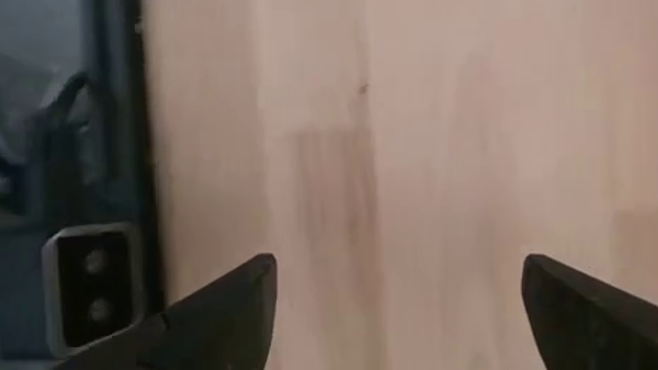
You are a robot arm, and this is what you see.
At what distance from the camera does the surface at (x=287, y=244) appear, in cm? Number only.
18.7
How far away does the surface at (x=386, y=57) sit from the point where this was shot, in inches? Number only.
7.2
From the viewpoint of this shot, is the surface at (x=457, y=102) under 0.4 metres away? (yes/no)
Yes.
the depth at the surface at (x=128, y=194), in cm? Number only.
19.2
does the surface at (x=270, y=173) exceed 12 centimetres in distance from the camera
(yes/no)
Yes.
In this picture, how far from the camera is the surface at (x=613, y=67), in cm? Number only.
17.0
